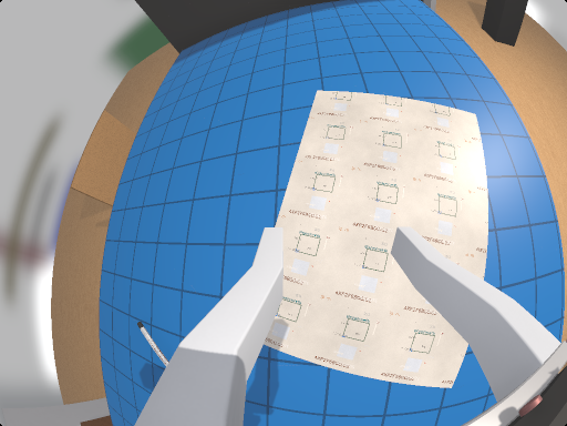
Operator: At what distance from the camera does the spot at pixel (137, 242) appear in metres? Round it.
Robot: 0.27 meters
Operator: I'd like the distance from the camera to the pencil near (153, 343). Report lengths in metres. Round it.
Robot: 0.21 meters
Operator: Tell me the distance from the viewpoint to the spot at pixel (360, 149). Report lengths in metres. Round it.
Robot: 0.21 meters
